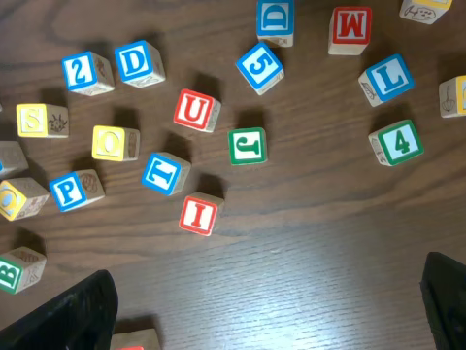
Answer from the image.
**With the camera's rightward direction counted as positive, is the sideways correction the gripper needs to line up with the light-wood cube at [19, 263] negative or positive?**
negative

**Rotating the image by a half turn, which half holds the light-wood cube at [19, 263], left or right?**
right

